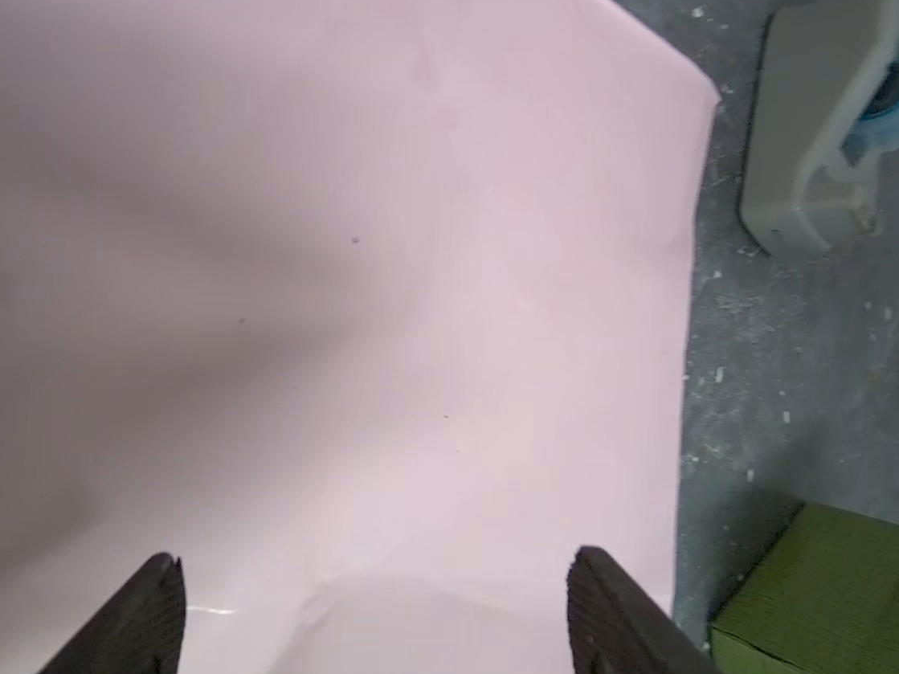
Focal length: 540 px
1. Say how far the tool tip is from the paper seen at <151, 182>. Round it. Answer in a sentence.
From the end effector fingertips to the paper seen at <151, 182> it is 9 centimetres.
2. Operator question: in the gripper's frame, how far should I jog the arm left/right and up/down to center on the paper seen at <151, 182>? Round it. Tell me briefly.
Move the gripper 5 centimetres left and 5 centimetres up.
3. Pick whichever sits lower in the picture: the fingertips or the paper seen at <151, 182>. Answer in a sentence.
In the picture, the fingertips appear lower than the paper seen at <151, 182>.
